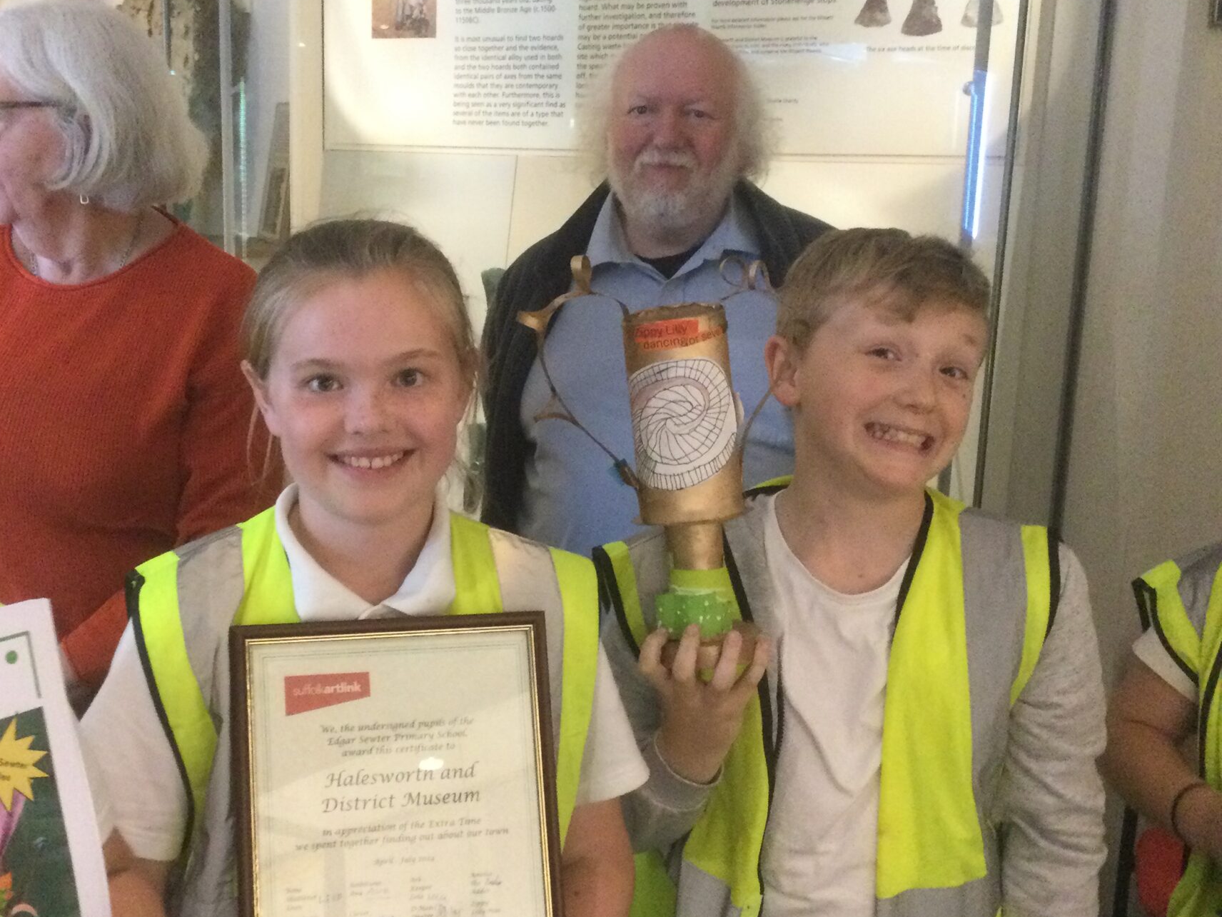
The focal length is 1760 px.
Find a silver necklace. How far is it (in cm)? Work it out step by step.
Location: (119, 265)
Edge pixels: (16, 256), (139, 241)
Apparent size = sqrt((139 - 16)**2 + (256 - 241)**2) = 124 px
Actual size ~ 13.8 cm
Distance from the camera = focal length * actual size / apparent size = 1760 * 13.8 / 124 = 195.9 cm
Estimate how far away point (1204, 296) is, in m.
2.50
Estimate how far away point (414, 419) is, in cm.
148.8
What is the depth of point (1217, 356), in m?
2.51
